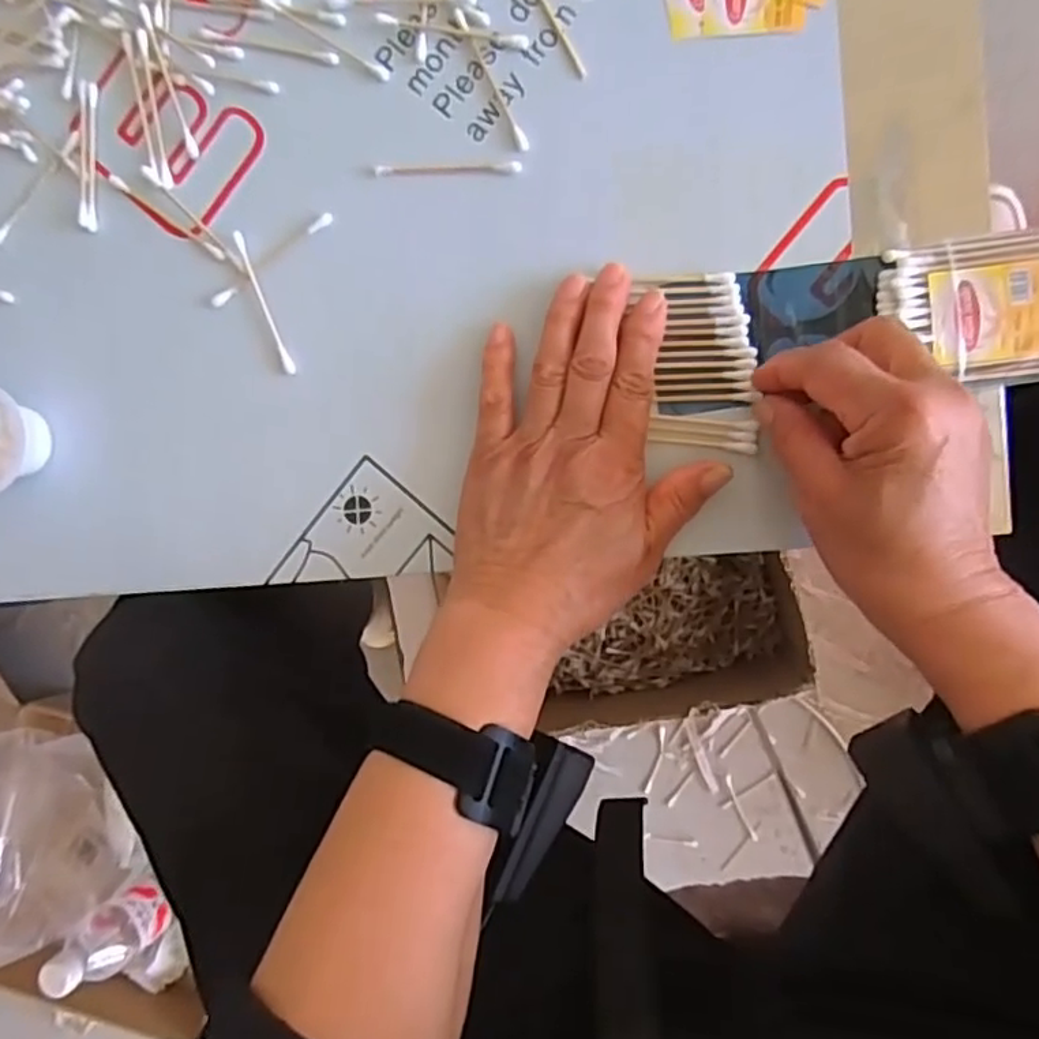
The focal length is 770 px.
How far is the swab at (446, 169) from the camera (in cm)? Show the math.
Opposite edges: (370, 169), (522, 167)
Actual span ~ 7.1 cm
Apparent span = sqrt((522 - 370)**2 + (169 - 167)**2) = 152 px
Depth = focal length * actual span / apparent span = 770 * 7.1 / 152 = 36.0 cm
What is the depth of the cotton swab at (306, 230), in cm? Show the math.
Opposite edges: (209, 303), (330, 212)
Actual span ~ 7.4 cm
Apparent span = sqrt((330 - 209)**2 + (303 - 212)**2) = 151 px
Depth = focal length * actual span / apparent span = 770 * 7.4 / 151 = 37.7 cm
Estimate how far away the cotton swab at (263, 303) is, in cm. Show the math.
Opposite edges: (233, 231), (292, 375)
Actual span ~ 7.7 cm
Apparent span = sqrt((292 - 233)**2 + (375 - 231)**2) = 156 px
Depth = focal length * actual span / apparent span = 770 * 7.7 / 156 = 38.0 cm
